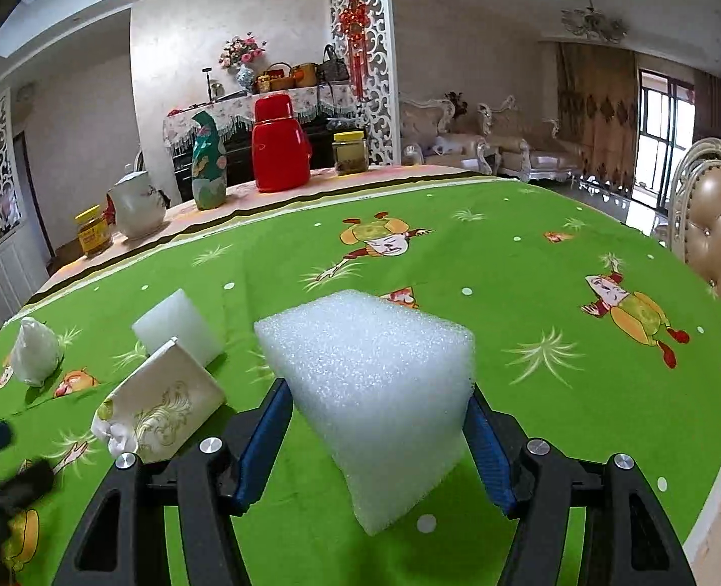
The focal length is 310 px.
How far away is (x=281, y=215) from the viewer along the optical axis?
0.516m

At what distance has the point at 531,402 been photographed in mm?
168

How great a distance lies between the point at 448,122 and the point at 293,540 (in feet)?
11.928

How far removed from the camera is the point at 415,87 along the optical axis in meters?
2.852

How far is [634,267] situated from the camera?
0.293 m

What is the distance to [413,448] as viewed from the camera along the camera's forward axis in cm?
9.5

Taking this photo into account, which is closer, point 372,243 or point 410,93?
point 372,243

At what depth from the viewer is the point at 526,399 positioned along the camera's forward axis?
0.559 feet

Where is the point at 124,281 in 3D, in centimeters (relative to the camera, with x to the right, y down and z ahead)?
(-36.8, -2.2, 38.3)

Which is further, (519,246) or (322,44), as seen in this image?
(322,44)

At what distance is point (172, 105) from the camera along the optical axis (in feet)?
6.058

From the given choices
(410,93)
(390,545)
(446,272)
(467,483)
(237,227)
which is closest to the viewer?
(390,545)

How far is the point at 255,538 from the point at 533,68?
560.4 centimetres

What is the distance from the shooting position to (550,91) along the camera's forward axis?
3.666m

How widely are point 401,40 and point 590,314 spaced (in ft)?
11.881

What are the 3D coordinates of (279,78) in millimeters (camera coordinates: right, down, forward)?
(-673, -1755, 2035)

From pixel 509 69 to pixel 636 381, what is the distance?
15.980ft
